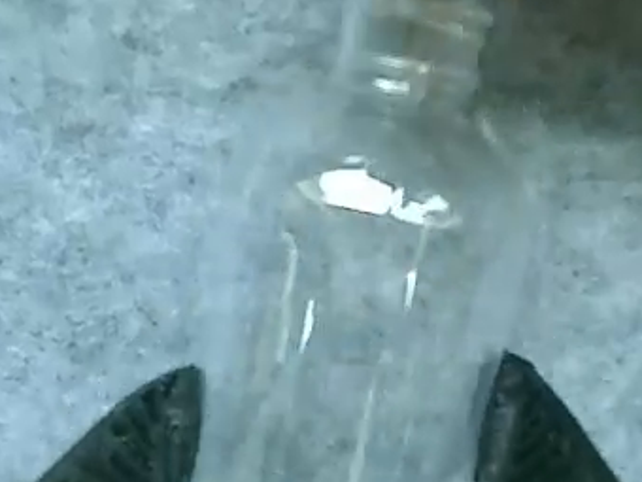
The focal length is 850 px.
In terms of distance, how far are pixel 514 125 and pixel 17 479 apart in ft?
0.326

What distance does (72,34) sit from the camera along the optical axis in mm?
123

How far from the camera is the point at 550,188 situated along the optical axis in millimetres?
116

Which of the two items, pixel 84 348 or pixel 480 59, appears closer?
pixel 480 59

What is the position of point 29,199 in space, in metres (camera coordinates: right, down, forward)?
(-0.044, -0.006, 0.131)

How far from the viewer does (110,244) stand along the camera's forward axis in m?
0.131

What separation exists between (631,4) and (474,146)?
0.088 ft

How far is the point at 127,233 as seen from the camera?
0.426 ft

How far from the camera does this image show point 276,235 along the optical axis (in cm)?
11.8

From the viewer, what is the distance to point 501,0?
0.111m

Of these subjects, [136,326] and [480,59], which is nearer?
[480,59]

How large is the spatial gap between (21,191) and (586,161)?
8.3cm

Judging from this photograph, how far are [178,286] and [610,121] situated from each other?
0.067 meters

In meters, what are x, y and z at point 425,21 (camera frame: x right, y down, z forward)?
(0.014, -0.029, 0.111)

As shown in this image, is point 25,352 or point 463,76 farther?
point 25,352

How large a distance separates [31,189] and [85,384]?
0.105 ft

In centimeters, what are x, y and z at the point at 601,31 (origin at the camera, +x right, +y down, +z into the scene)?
(3.7, -2.7, 11.0)

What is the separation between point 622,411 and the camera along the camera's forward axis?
123 mm

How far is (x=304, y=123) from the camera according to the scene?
0.385 feet

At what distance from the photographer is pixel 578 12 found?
110 mm
